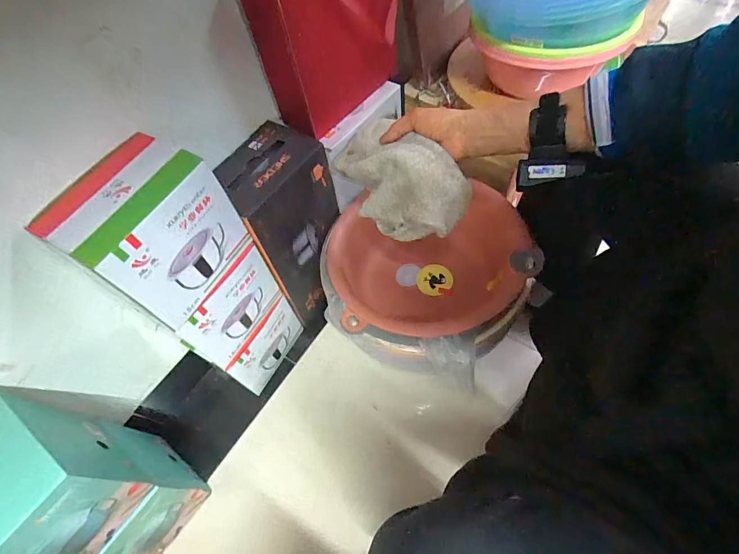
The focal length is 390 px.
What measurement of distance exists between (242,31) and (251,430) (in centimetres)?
68.2

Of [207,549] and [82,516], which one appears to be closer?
[82,516]

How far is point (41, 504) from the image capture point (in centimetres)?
39.8

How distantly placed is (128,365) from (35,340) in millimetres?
157

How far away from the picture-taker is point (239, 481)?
0.715 meters

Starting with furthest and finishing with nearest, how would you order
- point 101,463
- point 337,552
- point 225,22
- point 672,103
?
point 337,552
point 225,22
point 101,463
point 672,103

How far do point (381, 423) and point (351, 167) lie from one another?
1.564ft

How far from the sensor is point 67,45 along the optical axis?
40.9 cm

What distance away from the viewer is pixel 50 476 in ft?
1.338

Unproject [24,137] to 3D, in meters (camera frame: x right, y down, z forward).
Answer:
(-0.374, -0.151, 0.418)

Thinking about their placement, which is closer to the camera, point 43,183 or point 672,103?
point 672,103

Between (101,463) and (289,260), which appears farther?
(289,260)

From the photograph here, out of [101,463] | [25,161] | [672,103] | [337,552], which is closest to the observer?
[672,103]

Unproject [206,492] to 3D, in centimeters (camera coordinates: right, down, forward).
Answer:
(-28.3, 37.5, 67.0)

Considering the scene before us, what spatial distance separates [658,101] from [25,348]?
29.97 inches

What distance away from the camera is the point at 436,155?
46.5 centimetres

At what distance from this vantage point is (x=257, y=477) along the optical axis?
28.14 inches

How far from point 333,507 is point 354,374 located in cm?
23.0

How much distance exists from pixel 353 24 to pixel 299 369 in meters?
0.630

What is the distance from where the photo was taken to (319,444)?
730 mm

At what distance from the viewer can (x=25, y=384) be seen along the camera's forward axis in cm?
50.4

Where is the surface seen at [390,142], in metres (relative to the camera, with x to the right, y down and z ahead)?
(0.027, -0.175, 0.500)

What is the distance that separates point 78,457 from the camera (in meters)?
0.451
